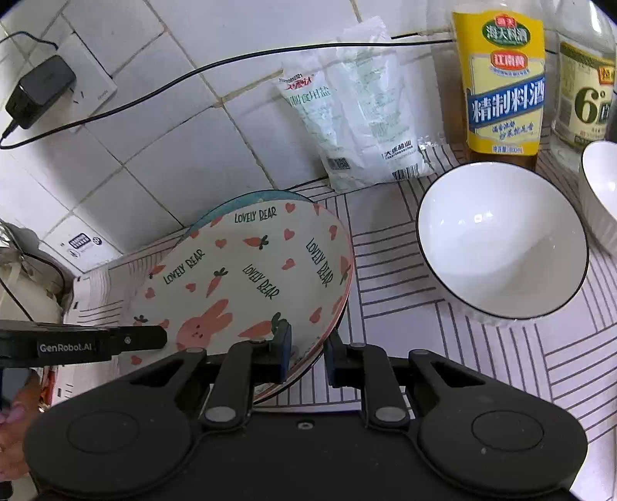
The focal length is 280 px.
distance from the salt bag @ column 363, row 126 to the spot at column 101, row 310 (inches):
17.2
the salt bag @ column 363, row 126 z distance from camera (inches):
8.3
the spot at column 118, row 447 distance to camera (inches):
1.5
